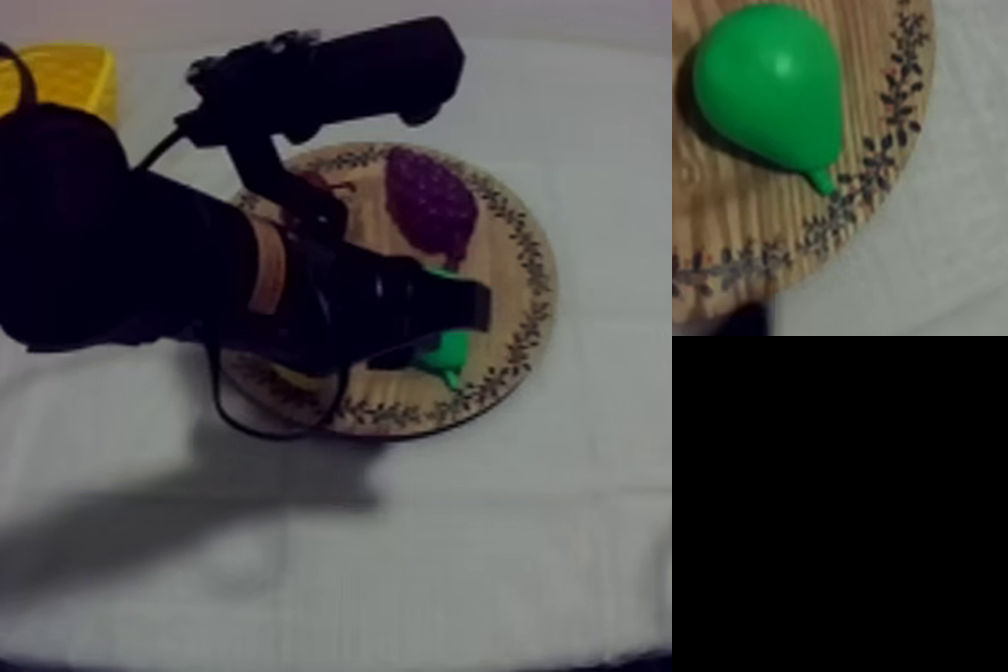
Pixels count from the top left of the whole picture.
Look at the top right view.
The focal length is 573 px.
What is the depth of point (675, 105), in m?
0.275
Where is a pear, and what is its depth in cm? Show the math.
Location: (770, 83)
Edge pixels: (694, 100), (842, 100)
Apparent span = 842 - 694 = 148 px
True span ≈ 6.8 cm
Depth = focal length * true span / apparent span = 573 * 6.8 / 148 = 26.3 cm
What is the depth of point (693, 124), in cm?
27.8
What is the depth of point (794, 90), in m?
0.244
